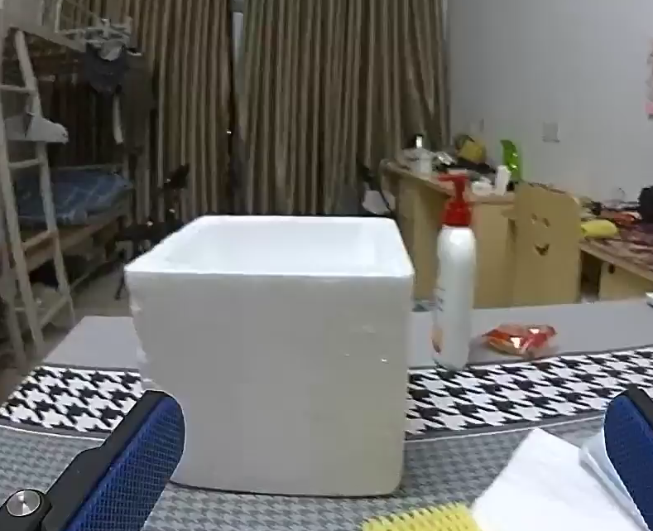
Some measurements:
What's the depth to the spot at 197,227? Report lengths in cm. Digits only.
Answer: 41.5
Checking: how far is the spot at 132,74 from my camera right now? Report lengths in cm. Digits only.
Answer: 329.9
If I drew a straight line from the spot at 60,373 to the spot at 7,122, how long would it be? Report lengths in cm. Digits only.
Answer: 182.5
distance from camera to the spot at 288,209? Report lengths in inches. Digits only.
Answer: 156.7
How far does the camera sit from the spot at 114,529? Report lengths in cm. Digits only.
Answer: 7.7
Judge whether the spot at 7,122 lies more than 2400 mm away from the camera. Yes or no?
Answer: no
